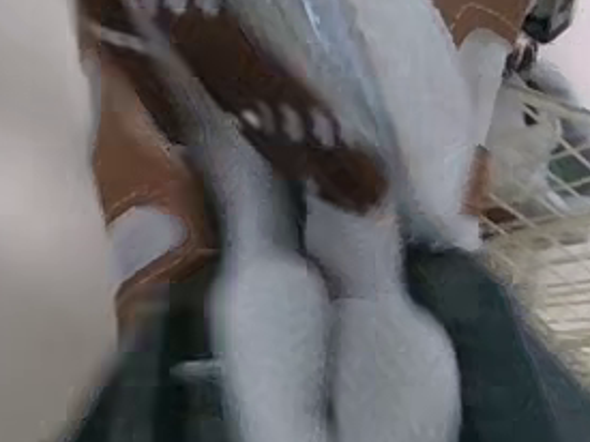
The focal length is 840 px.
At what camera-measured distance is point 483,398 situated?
2.55 inches

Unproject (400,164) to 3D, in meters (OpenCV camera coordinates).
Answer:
(0.009, -0.005, 0.077)

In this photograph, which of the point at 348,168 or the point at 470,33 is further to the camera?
the point at 470,33

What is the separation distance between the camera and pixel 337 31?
7.9 centimetres

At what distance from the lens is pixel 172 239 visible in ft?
0.264

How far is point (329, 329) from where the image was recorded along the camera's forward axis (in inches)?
2.71

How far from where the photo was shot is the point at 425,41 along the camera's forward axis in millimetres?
84

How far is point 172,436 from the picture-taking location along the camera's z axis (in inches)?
2.49

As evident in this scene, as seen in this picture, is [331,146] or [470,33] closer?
[331,146]

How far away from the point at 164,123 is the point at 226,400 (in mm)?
29

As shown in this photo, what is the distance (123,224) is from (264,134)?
2.2 centimetres

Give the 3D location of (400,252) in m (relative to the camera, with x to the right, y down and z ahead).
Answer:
(0.009, 0.003, 0.076)

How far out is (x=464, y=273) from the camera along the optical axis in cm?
7.7

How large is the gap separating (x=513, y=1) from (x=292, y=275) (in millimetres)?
72

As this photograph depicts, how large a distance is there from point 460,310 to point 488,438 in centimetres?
1.3

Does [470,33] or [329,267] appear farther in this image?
[470,33]

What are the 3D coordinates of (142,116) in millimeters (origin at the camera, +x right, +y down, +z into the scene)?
(-15, -10, 82)

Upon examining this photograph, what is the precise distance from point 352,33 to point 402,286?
2.4cm

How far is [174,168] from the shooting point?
0.081 meters

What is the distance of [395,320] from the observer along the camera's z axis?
0.067 m
